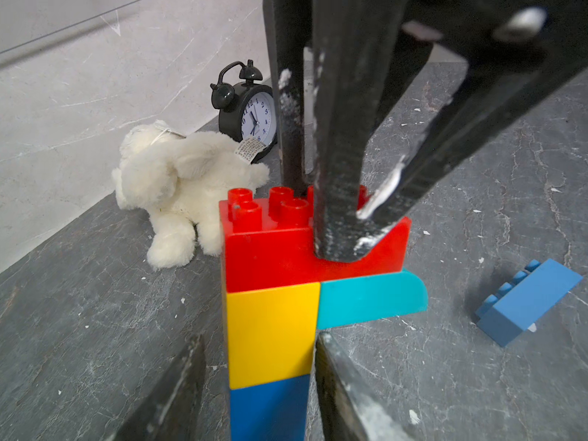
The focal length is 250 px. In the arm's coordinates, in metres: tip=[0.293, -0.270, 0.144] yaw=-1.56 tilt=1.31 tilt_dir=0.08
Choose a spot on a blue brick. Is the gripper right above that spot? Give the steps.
Blue brick: pixel (269, 408)
Where the gripper would land: (259, 350)
Offset right in the picture ≈ 0.001 m
Offset up in the picture ≈ -0.015 m
Picture right, in the arm's axes = (cos(yaw), sin(yaw)) = (cos(-1.56), sin(-1.56)) = (0.011, -1.000)
Picture up, in the arm's axes = (-sin(yaw), cos(yaw)) = (1.000, 0.011)
Move = offset right × picture right + offset up × picture up = 0.001 × (0.011, -1.000) + (-0.015) × (1.000, 0.011) = (-0.015, -0.001) m
New position = tip + move = (0.293, -0.270) + (-0.015, -0.001) = (0.278, -0.271) m
Distance to move = √((-0.015)² + (-0.001)²) = 0.015 m
Lined up (within 0.02 m)? 0.015 < 0.02, so yes
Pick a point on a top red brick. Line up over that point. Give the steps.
Top red brick: pixel (269, 252)
Where the gripper would land: (259, 350)
Offset right in the picture ≈ 0.014 m
Offset up in the picture ≈ 0.010 m
Picture right, in the arm's axes = (cos(yaw), sin(yaw)) = (cos(-1.56), sin(-1.56)) = (0.011, -1.000)
Picture up, in the arm's axes = (-sin(yaw), cos(yaw)) = (1.000, 0.011)
Move = offset right × picture right + offset up × picture up = 0.014 × (0.011, -1.000) + 0.010 × (1.000, 0.011) = (0.010, -0.014) m
New position = tip + move = (0.293, -0.270) + (0.010, -0.014) = (0.303, -0.284) m
Distance to move = √(0.010² + (-0.014)²) = 0.017 m
Lined up before the move (within 0.02 m)? 0.017 < 0.02, so yes
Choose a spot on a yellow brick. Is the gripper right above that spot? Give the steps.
Yellow brick: pixel (269, 331)
Where the gripper would land: (259, 350)
Offset right in the picture ≈ 0.008 m
Offset up in the picture ≈ -0.002 m
Picture right, in the arm's axes = (cos(yaw), sin(yaw)) = (cos(-1.56), sin(-1.56)) = (0.011, -1.000)
Picture up, in the arm's axes = (-sin(yaw), cos(yaw)) = (1.000, 0.011)
Move = offset right × picture right + offset up × picture up = 0.008 × (0.011, -1.000) + (-0.002) × (1.000, 0.011) = (-0.002, -0.008) m
New position = tip + move = (0.293, -0.270) + (-0.002, -0.008) = (0.291, -0.278) m
Distance to move = √((-0.002)² + (-0.008)²) = 0.008 m
Lined up (within 0.02 m)? 0.008 < 0.02, so yes
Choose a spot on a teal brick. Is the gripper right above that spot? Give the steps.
Teal brick: pixel (369, 300)
Where the gripper would land: (259, 350)
Offset right in the picture ≈ 0.042 m
Offset up in the picture ≈ 0.007 m
Picture right, in the arm's axes = (cos(yaw), sin(yaw)) = (cos(-1.56), sin(-1.56)) = (0.011, -1.000)
Picture up, in the arm's axes = (-sin(yaw), cos(yaw)) = (1.000, 0.011)
Move = offset right × picture right + offset up × picture up = 0.042 × (0.011, -1.000) + 0.007 × (1.000, 0.011) = (0.007, -0.042) m
New position = tip + move = (0.293, -0.270) + (0.007, -0.042) = (0.300, -0.312) m
Distance to move = √(0.007² + (-0.042)²) = 0.043 m
Lined up (within 0.02 m)? 0.043 ≥ 0.02, so no
